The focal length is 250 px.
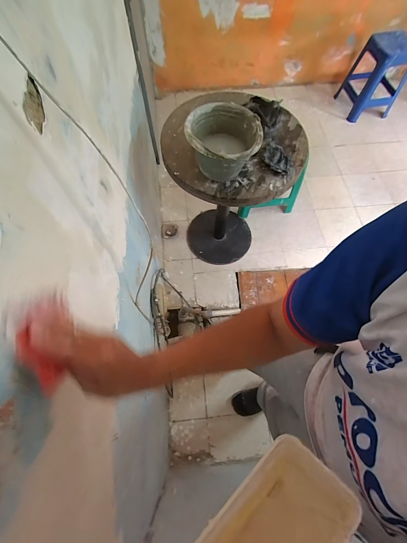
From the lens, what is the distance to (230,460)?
121.0 cm

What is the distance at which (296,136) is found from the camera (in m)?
1.043

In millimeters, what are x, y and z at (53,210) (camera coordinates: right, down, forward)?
(-214, -88, 365)

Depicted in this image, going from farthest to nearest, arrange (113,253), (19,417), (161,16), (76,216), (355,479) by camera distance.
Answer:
(161,16) > (113,253) > (76,216) > (355,479) > (19,417)

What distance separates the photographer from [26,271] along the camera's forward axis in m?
0.292

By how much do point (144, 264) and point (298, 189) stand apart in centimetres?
136.9

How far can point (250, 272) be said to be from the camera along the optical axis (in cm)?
162.0

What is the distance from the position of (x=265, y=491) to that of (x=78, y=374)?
13.60 inches

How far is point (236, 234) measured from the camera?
5.632 ft

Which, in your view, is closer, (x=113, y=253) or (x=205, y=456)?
(x=113, y=253)

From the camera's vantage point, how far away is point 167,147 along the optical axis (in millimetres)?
1041

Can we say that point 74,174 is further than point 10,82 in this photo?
Yes

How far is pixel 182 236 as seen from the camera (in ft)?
5.709

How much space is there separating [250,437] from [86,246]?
1.245 m

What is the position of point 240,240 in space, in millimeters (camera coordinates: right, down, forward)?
(246, -212, 1697)

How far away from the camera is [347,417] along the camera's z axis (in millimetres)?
350

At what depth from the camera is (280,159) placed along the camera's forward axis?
0.972m

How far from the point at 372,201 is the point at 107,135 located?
1912mm

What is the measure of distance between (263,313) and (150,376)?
192 millimetres

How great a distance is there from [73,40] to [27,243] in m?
0.467

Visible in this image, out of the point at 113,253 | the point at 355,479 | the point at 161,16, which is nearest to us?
the point at 355,479

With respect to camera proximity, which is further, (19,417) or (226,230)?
(226,230)

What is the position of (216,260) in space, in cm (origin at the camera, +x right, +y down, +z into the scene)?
(8.7, -7.3, 163.5)
